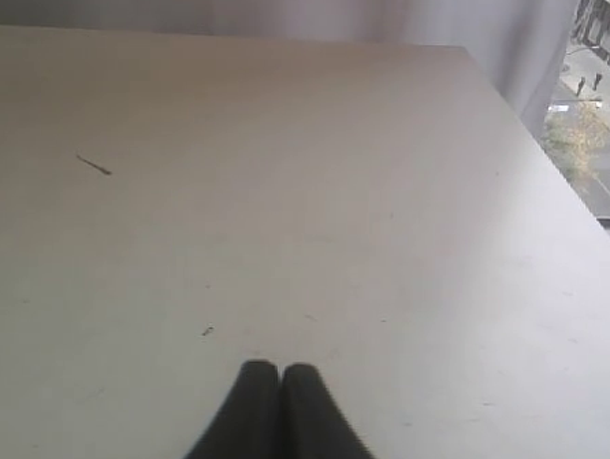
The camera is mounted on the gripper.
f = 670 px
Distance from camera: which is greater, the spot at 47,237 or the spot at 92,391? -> The spot at 47,237
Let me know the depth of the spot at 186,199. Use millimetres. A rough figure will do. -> 443 mm
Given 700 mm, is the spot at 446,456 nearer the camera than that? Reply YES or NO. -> YES
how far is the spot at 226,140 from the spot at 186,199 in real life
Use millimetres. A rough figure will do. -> 88 mm
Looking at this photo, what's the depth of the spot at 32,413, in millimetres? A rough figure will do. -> 295 mm
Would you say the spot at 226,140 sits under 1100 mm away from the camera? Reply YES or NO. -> YES
